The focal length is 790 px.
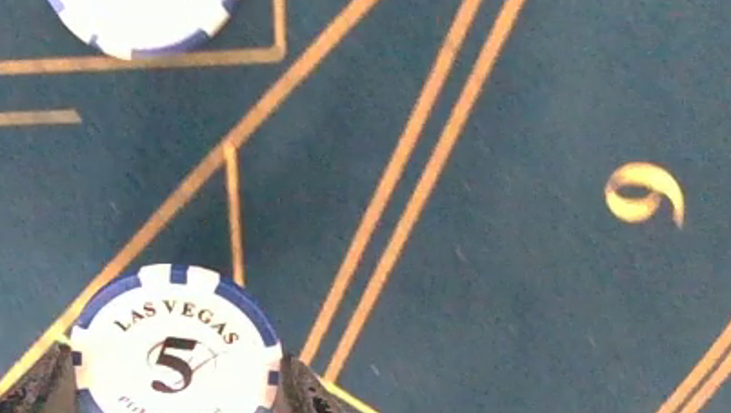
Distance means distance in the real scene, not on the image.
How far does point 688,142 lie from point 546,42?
0.036m

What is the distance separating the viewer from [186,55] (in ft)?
0.508

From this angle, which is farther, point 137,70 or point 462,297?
point 462,297

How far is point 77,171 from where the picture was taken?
0.160 metres

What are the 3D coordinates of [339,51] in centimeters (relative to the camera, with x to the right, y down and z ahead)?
(-0.6, -3.0, 15.8)

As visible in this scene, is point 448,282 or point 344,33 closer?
point 344,33

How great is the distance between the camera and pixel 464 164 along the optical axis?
168mm

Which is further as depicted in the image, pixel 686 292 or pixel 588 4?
pixel 686 292

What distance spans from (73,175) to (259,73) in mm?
45

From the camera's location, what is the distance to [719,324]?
0.186 m

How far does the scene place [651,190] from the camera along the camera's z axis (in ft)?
0.569

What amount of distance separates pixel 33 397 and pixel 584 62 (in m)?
0.119

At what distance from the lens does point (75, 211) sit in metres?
0.163

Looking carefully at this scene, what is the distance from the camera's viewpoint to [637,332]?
0.185m

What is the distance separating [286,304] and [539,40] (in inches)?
2.92

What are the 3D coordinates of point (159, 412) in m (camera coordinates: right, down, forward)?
(-0.039, 0.039, 0.143)

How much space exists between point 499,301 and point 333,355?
39 millimetres

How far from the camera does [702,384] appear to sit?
0.192 m

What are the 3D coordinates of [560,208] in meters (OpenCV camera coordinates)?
(0.039, 0.001, 0.173)

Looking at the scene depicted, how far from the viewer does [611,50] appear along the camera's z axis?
16.3 cm

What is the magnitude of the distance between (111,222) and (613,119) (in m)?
0.104
